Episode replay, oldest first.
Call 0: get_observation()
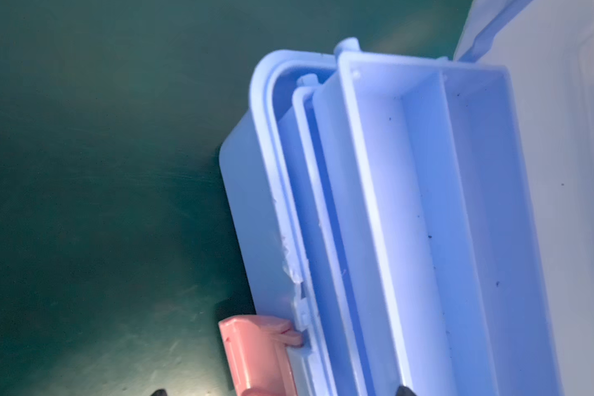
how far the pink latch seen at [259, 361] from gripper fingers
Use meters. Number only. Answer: 0.048
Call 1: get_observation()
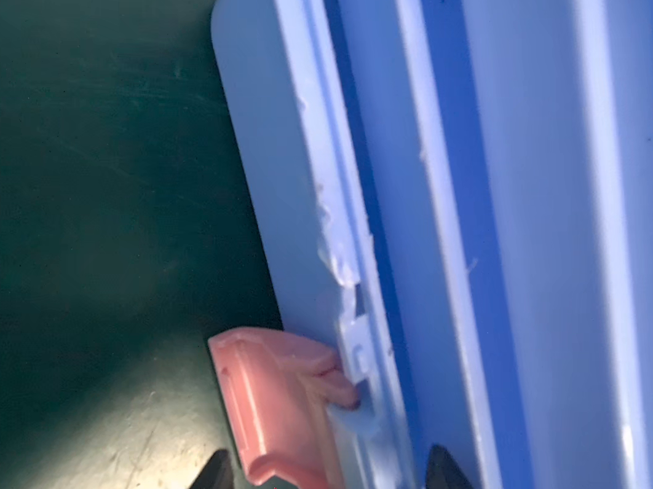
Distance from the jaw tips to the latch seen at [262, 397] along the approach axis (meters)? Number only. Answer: 0.022
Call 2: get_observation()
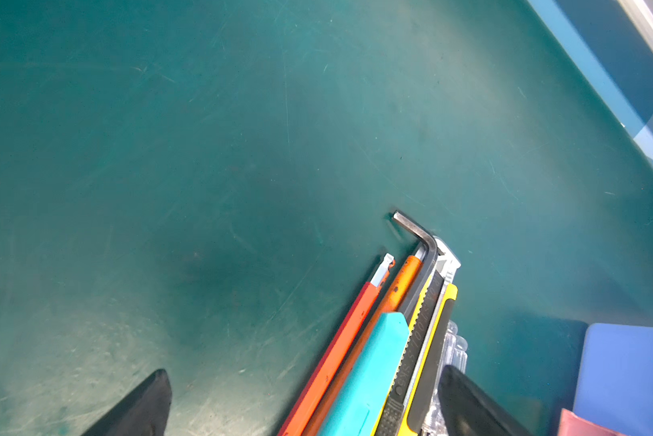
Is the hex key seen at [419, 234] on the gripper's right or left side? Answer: right
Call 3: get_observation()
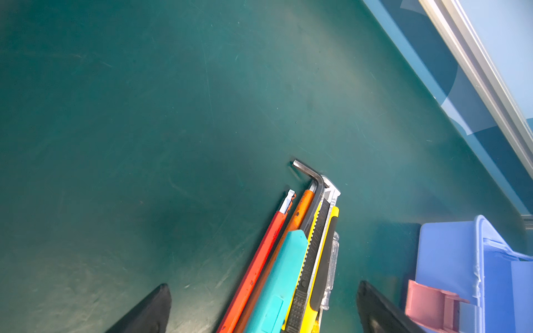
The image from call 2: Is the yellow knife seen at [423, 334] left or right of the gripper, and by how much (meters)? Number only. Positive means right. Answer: +0.082
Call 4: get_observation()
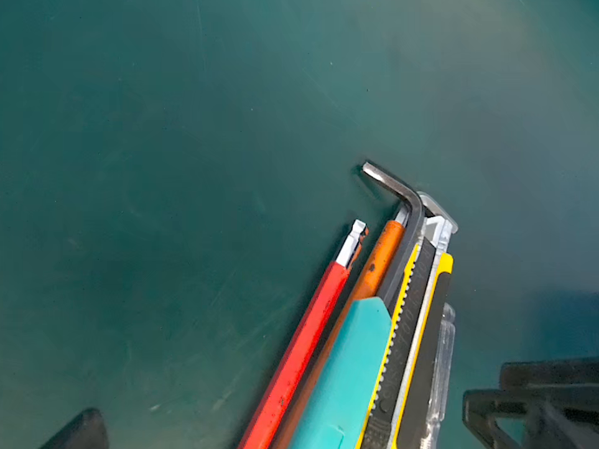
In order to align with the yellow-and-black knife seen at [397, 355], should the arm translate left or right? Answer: right
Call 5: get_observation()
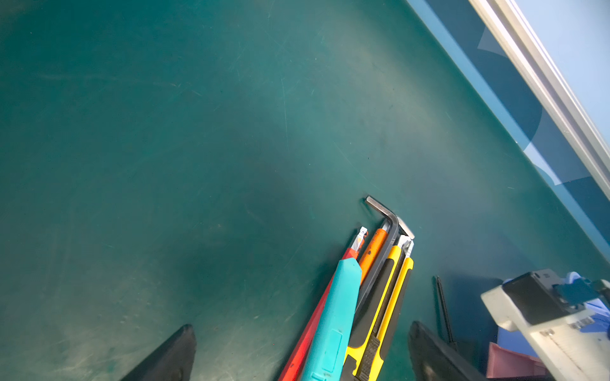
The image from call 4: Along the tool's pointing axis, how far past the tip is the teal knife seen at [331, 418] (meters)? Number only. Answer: 0.051
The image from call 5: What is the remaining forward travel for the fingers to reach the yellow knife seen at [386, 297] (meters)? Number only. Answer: 0.074
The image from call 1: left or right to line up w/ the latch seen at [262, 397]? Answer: left
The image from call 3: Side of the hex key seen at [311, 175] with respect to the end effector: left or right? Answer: right
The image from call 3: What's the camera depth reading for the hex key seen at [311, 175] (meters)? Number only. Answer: 0.209
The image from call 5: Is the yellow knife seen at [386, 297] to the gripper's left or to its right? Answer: right
